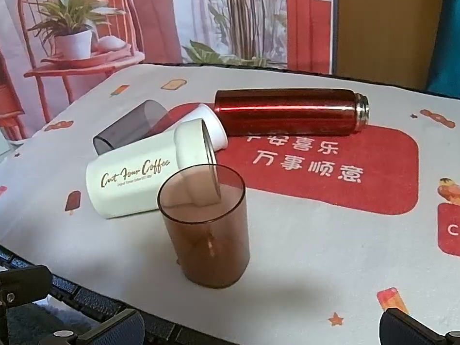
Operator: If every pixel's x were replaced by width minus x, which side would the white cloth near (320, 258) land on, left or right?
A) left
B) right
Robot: A
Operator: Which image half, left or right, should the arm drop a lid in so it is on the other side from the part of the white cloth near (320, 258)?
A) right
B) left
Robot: B
